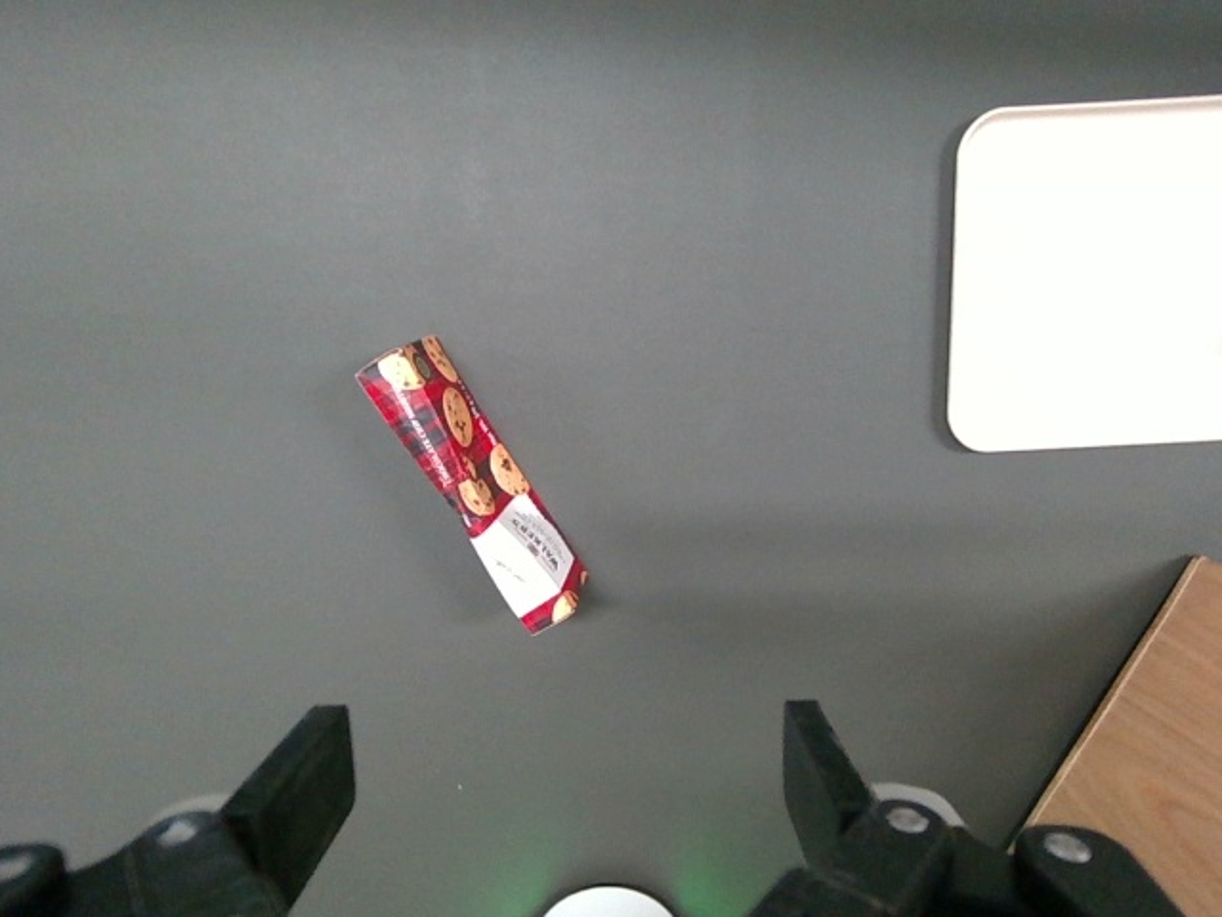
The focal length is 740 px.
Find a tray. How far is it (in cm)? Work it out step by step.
Location: (1072, 289)
Edge pixels: (1082, 104), (1082, 447)
Size in pixels = 447 - 104 = 343 px
Real size: about 27.2 cm
Distance from the camera = focal length * real size / size in pixels = 740 * 27.2 / 343 = 58.7 cm
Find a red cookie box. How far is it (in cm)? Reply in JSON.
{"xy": [472, 480], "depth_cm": 56.1}
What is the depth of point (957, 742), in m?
0.680
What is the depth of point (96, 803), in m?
0.689
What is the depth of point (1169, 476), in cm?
63.1
